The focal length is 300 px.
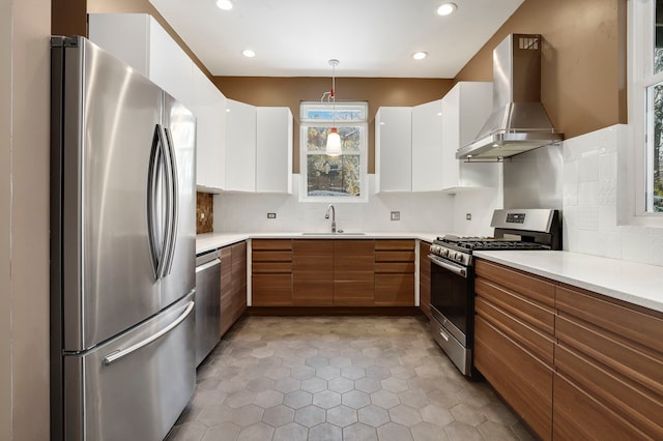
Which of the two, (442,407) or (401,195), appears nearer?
(442,407)

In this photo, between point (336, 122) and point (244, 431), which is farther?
point (336, 122)

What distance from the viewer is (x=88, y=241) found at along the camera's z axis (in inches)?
40.6

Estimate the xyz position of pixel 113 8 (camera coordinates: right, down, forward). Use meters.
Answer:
(-1.46, -1.42, 2.03)

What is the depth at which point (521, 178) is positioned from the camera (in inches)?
98.3

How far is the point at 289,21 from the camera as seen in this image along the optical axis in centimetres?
268

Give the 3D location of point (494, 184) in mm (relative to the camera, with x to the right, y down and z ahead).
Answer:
(1572, -344, 2918)

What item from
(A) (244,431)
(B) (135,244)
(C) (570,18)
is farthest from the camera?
(C) (570,18)

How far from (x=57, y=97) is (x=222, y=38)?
2.39m

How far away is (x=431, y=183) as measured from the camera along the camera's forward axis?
336cm

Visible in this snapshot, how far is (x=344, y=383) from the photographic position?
204 cm

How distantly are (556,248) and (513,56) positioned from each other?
58.7 inches

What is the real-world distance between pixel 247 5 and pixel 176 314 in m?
2.43

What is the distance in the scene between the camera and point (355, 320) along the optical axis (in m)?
3.22

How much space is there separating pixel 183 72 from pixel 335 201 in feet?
7.23

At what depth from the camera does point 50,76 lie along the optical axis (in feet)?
3.29

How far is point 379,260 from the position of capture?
329 centimetres

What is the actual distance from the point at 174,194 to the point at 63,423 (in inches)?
37.7

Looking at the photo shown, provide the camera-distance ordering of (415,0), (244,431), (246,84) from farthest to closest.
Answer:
(246,84) → (415,0) → (244,431)

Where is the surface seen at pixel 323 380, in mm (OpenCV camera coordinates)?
(-53, 1096, 2074)

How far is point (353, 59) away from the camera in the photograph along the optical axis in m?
3.37

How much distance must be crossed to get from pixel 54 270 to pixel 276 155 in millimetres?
2673
